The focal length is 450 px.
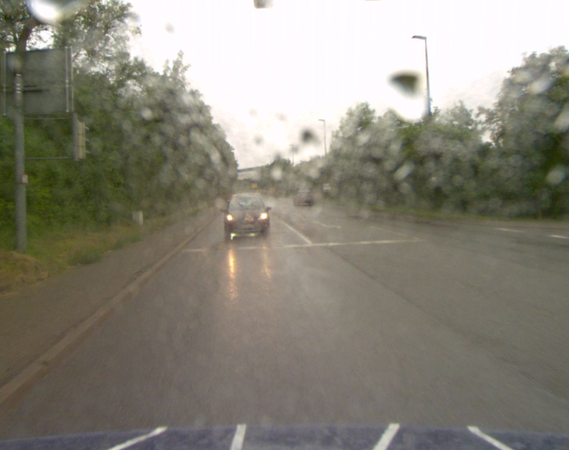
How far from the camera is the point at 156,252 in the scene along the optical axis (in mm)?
12385

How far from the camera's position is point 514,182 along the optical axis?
25861 millimetres

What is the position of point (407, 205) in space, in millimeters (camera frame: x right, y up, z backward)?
(7910, 1363, -30638)

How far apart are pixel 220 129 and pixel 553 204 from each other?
59.3 m

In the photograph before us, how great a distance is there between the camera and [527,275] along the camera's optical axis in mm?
8844

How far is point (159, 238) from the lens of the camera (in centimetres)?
1651

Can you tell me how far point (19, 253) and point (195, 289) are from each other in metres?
3.97

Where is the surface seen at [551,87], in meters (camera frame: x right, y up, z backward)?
(15.33, 8.07, -27.48)

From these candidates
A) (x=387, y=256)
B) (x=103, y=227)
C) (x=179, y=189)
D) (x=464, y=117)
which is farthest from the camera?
(x=179, y=189)

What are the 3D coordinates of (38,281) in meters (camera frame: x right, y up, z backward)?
(-4.89, -1.10, -8.57)

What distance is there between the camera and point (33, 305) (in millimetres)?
6879

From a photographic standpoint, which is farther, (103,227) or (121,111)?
(121,111)

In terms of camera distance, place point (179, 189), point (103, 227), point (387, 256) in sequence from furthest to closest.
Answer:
point (179, 189) > point (103, 227) > point (387, 256)

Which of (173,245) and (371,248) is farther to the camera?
(173,245)

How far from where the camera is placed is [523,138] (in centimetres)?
2661

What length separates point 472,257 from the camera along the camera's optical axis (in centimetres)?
1106

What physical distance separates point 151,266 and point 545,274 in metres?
7.90

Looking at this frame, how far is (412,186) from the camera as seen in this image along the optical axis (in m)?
32.2

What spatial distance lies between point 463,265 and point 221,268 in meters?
5.17

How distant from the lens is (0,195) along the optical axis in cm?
973

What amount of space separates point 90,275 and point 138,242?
19.0 feet

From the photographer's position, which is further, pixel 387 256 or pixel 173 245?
pixel 173 245

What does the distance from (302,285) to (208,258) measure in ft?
13.4
